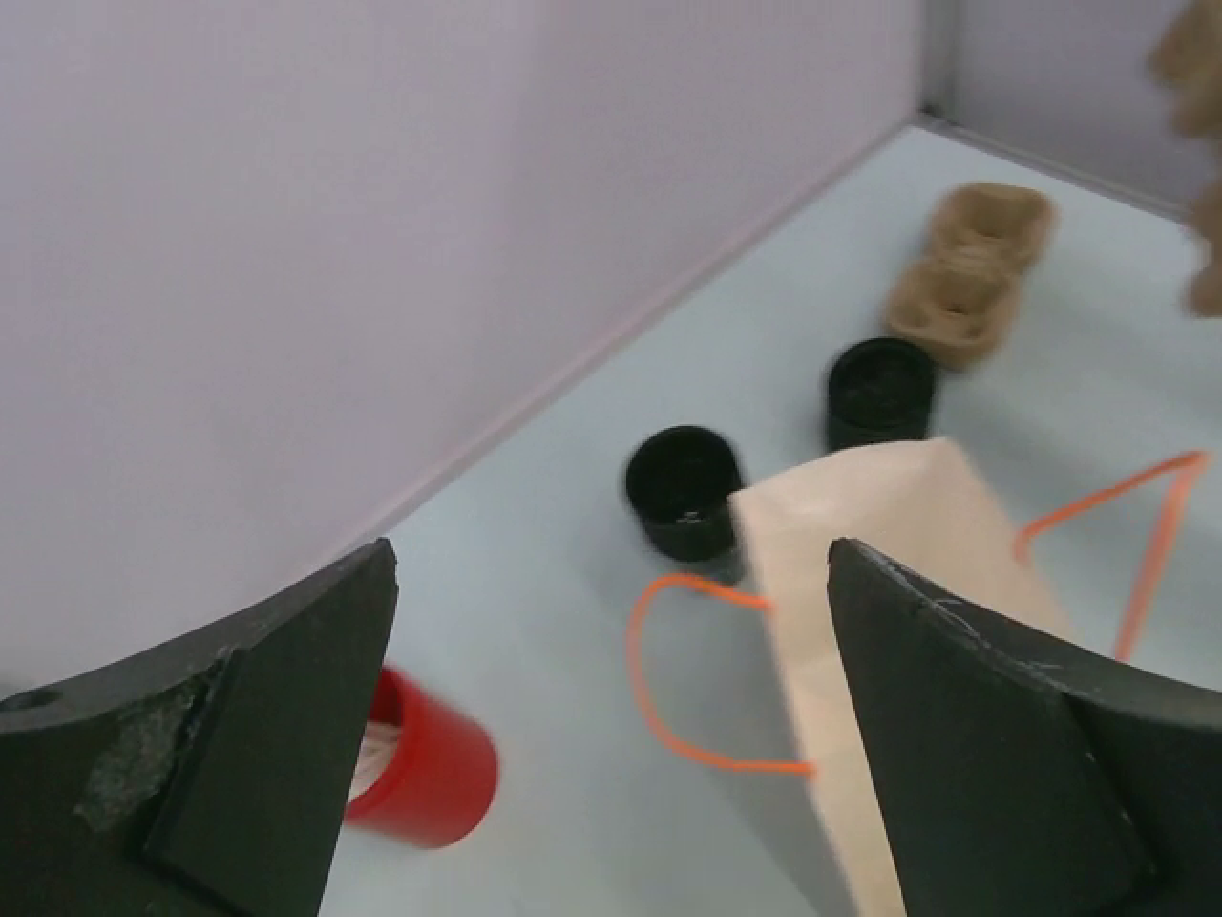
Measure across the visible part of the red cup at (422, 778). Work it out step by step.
Real span ≈ 9.6 cm
Opposite edges: (403, 837), (446, 706)
Span in the image = √((446 - 403)² + (837 - 706)²) = 138 px
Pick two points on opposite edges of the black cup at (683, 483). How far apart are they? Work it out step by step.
Real span ≈ 10.6 cm
Opposite edges: (683, 426), (683, 566)
Span in the image = 566 - 426 = 140 px
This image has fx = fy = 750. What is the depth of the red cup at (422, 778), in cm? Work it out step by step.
Distance from the camera = focal length · real span / span in the image = 750 · 9.6 / 138 = 52.2 cm
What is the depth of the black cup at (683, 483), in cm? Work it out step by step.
Distance from the camera = focal length · real span / span in the image = 750 · 10.6 / 140 = 56.8 cm
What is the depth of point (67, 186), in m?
0.484
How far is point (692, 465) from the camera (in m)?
0.588
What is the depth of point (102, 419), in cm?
57.6
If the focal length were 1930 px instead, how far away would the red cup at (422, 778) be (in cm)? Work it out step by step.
Distance from the camera = focal length · real span / span in the image = 1930 · 9.6 / 138 = 134.3 cm
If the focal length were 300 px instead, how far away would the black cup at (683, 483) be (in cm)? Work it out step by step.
Distance from the camera = focal length · real span / span in the image = 300 · 10.6 / 140 = 22.7 cm
